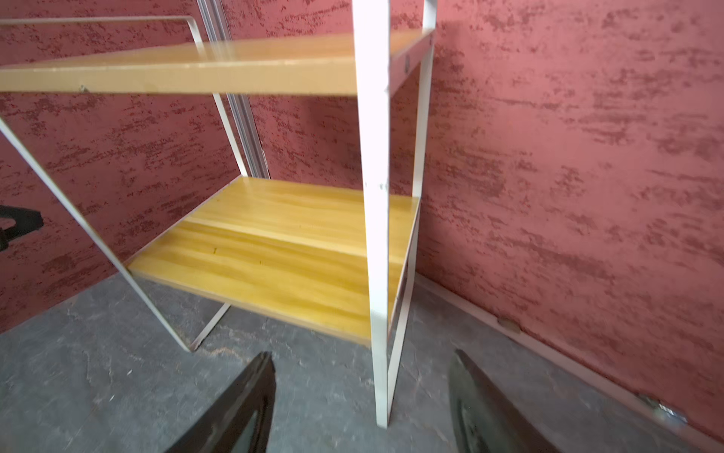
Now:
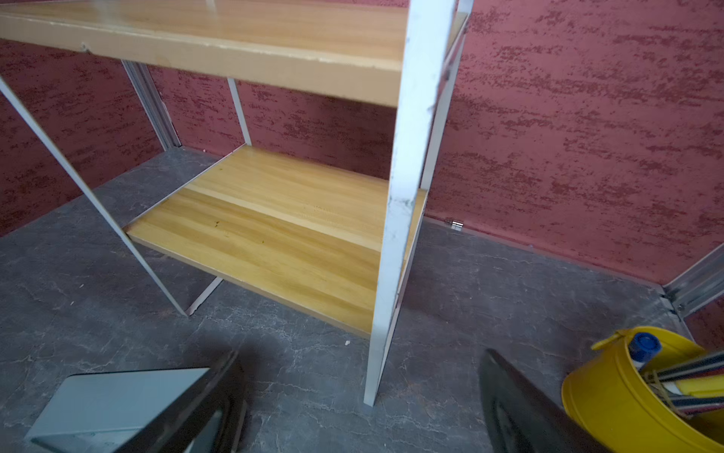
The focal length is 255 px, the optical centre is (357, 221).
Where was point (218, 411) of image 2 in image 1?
on the gripper
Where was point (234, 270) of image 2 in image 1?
moved
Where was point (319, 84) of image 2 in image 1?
moved
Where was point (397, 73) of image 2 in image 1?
moved
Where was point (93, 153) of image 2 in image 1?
[190, 200]
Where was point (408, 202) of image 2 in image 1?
moved
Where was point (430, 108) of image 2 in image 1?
moved
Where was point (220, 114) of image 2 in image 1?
[306, 169]
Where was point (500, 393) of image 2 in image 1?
on the gripper
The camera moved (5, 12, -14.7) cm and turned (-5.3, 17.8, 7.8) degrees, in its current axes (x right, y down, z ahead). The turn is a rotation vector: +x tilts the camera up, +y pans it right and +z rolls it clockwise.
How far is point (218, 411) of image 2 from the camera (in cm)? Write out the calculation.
Same point in image 1: it moves with the camera, so can't triangulate
Depth by eye ≈ 8.1 cm
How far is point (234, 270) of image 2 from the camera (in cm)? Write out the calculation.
Same point in image 1: it moved, so can't triangulate
Depth by eye ≈ 23.7 cm
